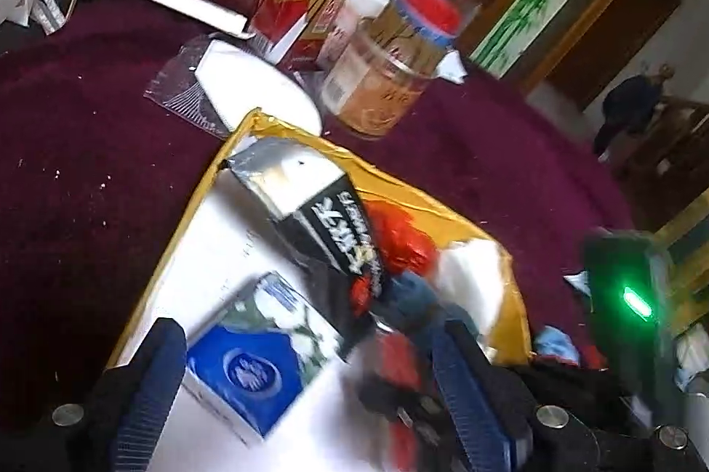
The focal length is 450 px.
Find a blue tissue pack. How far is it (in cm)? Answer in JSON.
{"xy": [270, 343], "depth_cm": 20.1}
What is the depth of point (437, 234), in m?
0.326
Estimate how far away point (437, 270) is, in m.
0.285
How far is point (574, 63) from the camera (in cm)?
411.6
